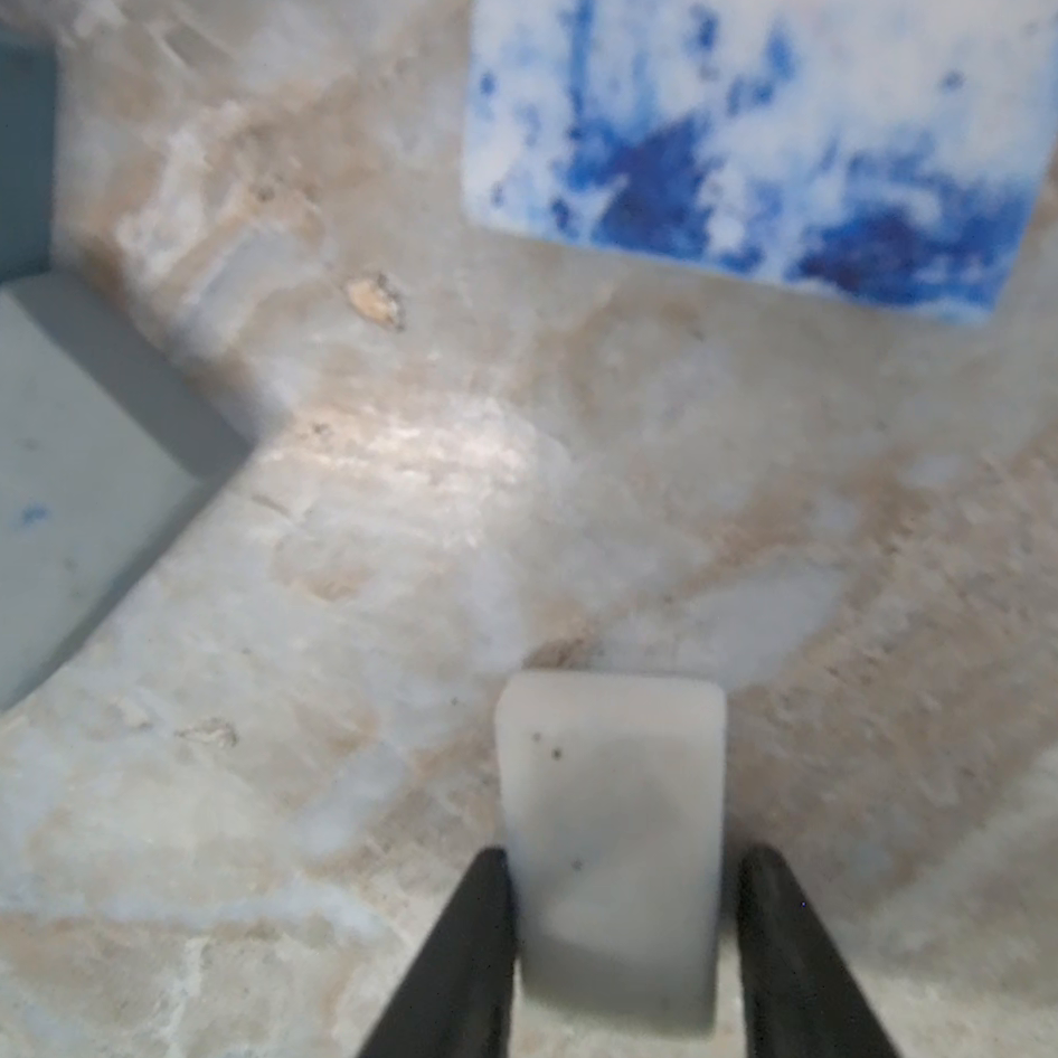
1. What's the end-to-end length of the small white eraser at <611, 746>? Use centimeters. Roughly is fine. Write numbers in words.
Four centimetres
2. How distant is the grey eraser at <59, 461> from the small white eraser at <611, 746>? Use centimeters. Roughly is fine. Write numbers in words.
Six centimetres
3. Would you say the small white eraser at <611, 746> is wider than 1 centimetre?
Yes
4. Find the depth of the small white eraser at <611, 746>. Use centimeters. Roughly is fine. Write numbers in words.
Eight centimetres
